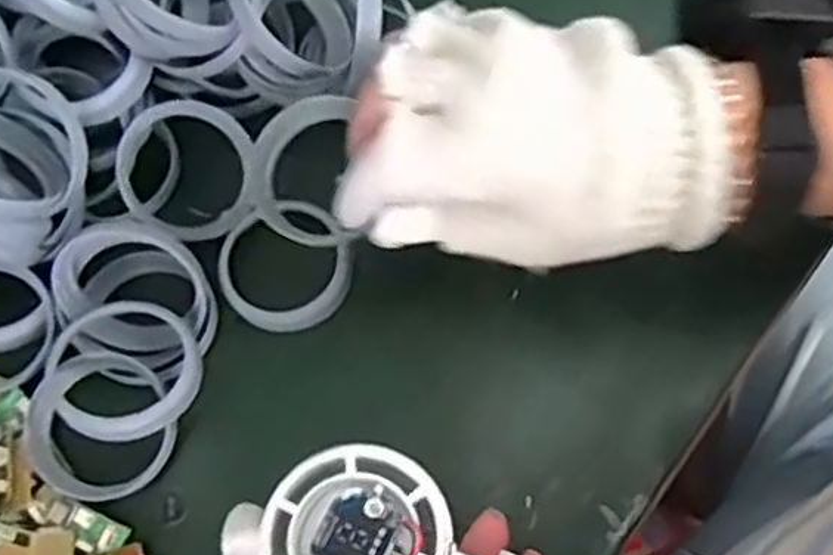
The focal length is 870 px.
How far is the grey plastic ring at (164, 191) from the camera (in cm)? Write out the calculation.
Endpoints: (186, 99), (186, 242)
Real size ~ 6.3 cm
Size in pixels = 242 - 99 = 143 px
Distance from the camera = focal length * real size / size in pixels = 870 * 6.3 / 143 = 38.3 cm
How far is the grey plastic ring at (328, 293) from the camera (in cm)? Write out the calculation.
Endpoints: (217, 271), (351, 271)
Real size ~ 5.9 cm
Size in pixels = 351 - 217 = 134 px
Distance from the camera = focal length * real size / size in pixels = 870 * 5.9 / 134 = 38.3 cm
